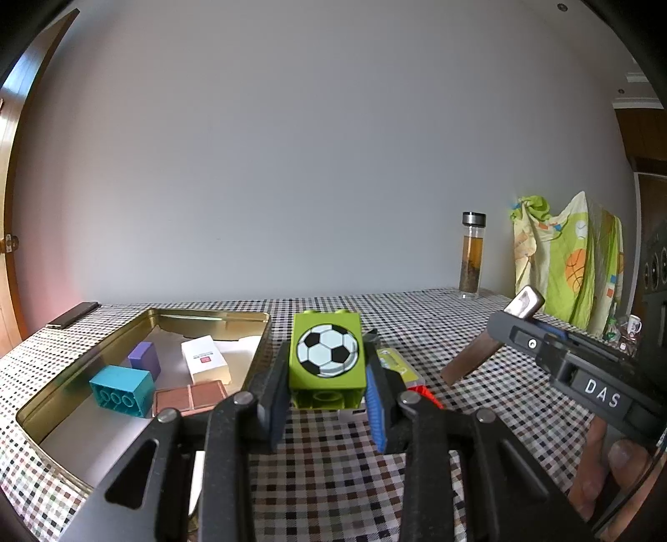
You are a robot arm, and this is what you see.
Query: Suppose a cable pulls the purple block at pixel (142, 358) and the green football-print block at pixel (327, 360) toward the lens at the same speed. Does the purple block at pixel (142, 358) arrive first?
Result: No.
Query: If both were identical tools, which would look larger to this wrist camera, the green football-print block at pixel (327, 360) or the purple block at pixel (142, 358)?
Result: The green football-print block.
Query: If I'm facing the camera, should I look to my left or right of the green football-print block at pixel (327, 360) to find the purple block at pixel (142, 358)?
Result: Right.
Query: So that the arms' paths don't cross, which object should the left-hand arm in the image handle, the purple block at pixel (142, 358) or the green football-print block at pixel (327, 360)?
Result: The purple block.
